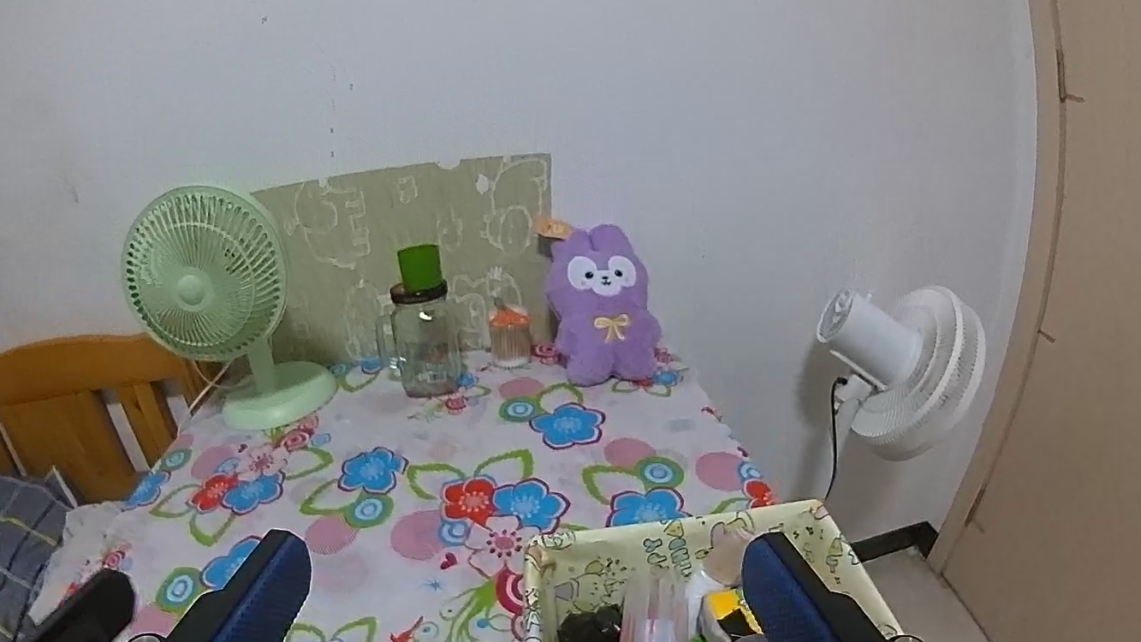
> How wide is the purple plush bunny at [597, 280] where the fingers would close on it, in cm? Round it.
Best guess: 12 cm.
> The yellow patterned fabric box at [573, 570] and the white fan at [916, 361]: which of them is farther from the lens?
The white fan is further away.
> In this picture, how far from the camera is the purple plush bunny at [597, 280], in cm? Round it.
Close to 66 cm.
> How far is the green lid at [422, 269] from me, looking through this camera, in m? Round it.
The camera is 0.60 m from the green lid at [422, 269].
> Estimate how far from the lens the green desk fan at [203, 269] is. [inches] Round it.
I'd estimate 19 in.
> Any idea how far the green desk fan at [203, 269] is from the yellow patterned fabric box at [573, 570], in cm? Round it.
The distance is about 48 cm.
